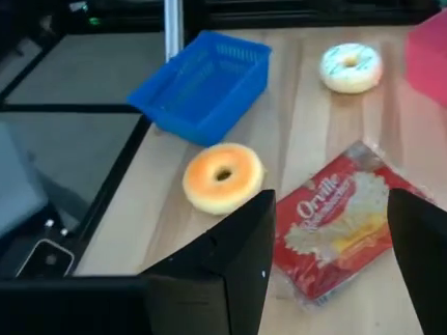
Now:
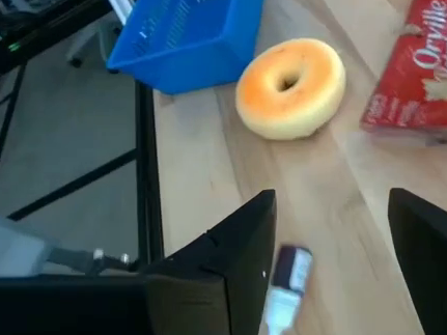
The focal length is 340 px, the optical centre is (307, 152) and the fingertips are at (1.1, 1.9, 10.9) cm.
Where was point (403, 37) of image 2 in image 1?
[301, 188]
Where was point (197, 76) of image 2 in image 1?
[182, 129]
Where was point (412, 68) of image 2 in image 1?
[293, 211]
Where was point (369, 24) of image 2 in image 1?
[302, 158]
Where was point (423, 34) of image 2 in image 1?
[314, 193]
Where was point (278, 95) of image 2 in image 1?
[210, 181]
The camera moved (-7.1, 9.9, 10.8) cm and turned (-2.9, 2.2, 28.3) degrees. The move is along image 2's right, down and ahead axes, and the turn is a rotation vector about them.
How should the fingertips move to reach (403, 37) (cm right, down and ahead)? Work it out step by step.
In image 1: (301, 188)
Lens distortion: small
With the camera's turn undone = (301, 188) rotated by (2.9, -2.2, -28.3) degrees = (302, 173)
Parallax in y = 173 - 37 = 136 px
Pixels from centre = 173 - 152 = 21 px
Depth = (focal length × move down - pixels from centre × move ahead) / parallax = (340 × 9.9 - 21 × 10.8) / 136 = (3366 - 226.8) / 136 = 3139.2 / 136 = 23.1 cm
Right of the camera = (x - centre x) × depth / focal length = (403 - 307) × 23.1 / 340 = 6.5 cm
Down from the camera = (y - centre y) × depth / focal length = (37 - 152) × 23.1 / 340 = -7.8 cm
From the fingertips = (right, down, depth) - fingertips = (6.5, -7.8, 23.1) - (1.1, 1.9, 10.9) = (5.4, -9.7, 12.2) cm
Between the fingers? no
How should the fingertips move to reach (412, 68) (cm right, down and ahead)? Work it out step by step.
In image 1: (293, 211)
Lens distortion: small
With the camera's turn undone = (293, 211) rotated by (2.9, -2.2, -28.3) degrees = (306, 197)
Parallax in y = 197 - 68 = 129 px
Pixels from centre = 197 - 152 = 45 px
Depth = (focal length × move down - pixels from centre × move ahead) / parallax = (340 × 9.9 - 45 × 10.8) / 129 = (3366 - 486) / 129 = 2880 / 129 = 22.3 cm
Right of the camera = (x - centre x) × depth / focal length = (412 - 307) × 22.3 / 340 = 6.9 cm
Down from the camera = (y - centre y) × depth / focal length = (68 - 152) × 22.3 / 340 = -5.5 cm
From the fingertips = (right, down, depth) - fingertips = (6.9, -5.5, 22.3) - (1.1, 1.9, 10.9) = (5.8, -7.4, 11.4) cm
Between the fingers? no
